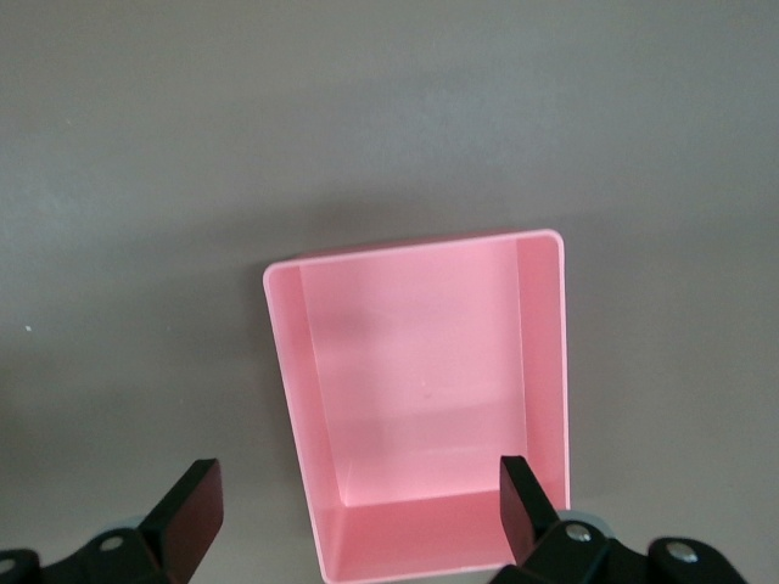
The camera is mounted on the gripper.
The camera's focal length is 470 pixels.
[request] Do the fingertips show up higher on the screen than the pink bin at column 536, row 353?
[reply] no
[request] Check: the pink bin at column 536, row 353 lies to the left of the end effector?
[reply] no
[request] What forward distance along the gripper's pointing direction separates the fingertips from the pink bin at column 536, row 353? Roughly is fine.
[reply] 11 in
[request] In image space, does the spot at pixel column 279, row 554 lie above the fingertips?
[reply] no
